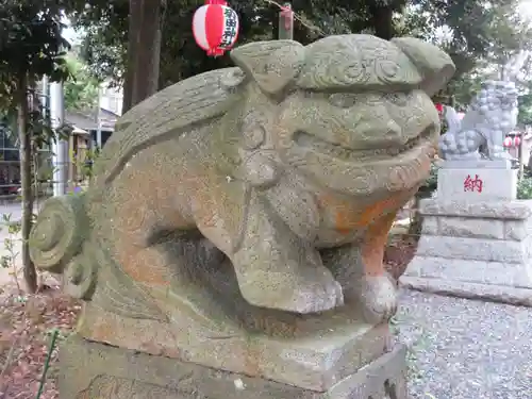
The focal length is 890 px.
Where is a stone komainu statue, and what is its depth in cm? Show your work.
Position in the image: (254, 185)
Opposite edges: (44, 268), (452, 70)
Size in the image = √((452 − 44)² + (268 − 70)²) = 454 px
Real size ≈ 82.0 cm
Depth = focal length × real size / size in the image = 890 × 82.0 / 454 = 160.7 cm
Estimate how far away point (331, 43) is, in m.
1.532
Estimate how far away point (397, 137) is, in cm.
148.2
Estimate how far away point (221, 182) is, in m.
1.633
